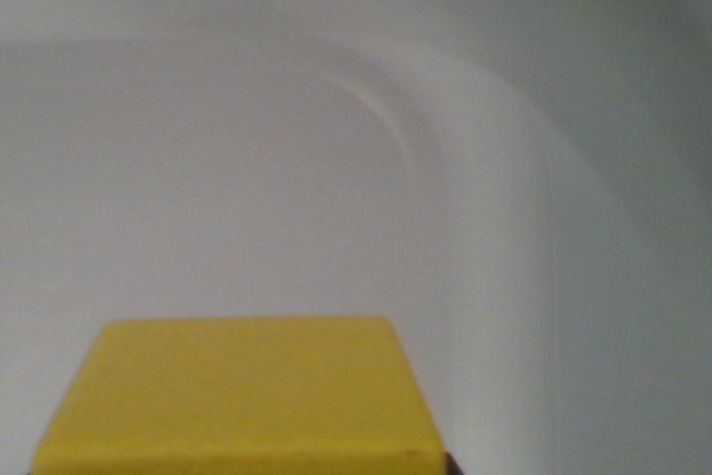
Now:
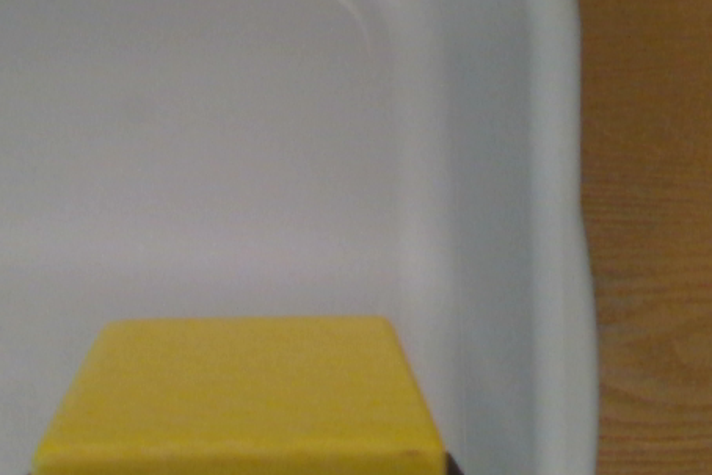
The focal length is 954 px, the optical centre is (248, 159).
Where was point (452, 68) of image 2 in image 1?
[549, 214]
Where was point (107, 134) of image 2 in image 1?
out of view
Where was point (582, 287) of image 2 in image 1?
out of view
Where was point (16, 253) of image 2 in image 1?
out of view
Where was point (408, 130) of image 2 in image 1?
[473, 307]
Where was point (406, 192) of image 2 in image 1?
[470, 402]
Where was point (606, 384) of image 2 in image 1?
out of view
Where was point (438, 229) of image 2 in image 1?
[520, 464]
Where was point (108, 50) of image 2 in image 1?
out of view
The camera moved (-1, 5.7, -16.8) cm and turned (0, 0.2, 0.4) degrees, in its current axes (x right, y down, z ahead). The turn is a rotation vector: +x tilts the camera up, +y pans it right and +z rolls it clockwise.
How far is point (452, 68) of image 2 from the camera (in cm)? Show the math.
In image 1: (549, 214)
Lens distortion: small
Without the rotation = (549, 214) rotated by (0, -0.2, -0.4) degrees = (546, 212)
Parallax in y = 212 - 68 = 144 px
Pixels from centre = 212 - 159 = 53 px
Depth = (focal length * move down - pixels from centre * move ahead) / parallax = (954 * 5.7 - 53 * (-16.8)) / 144 = (5437.8 - (-890.4)) / 144 = 6328.2 / 144 = 43.9 cm
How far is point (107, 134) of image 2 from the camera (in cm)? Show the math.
In image 1: out of view, so can't triangulate
Depth by eye ~ 45.6 cm
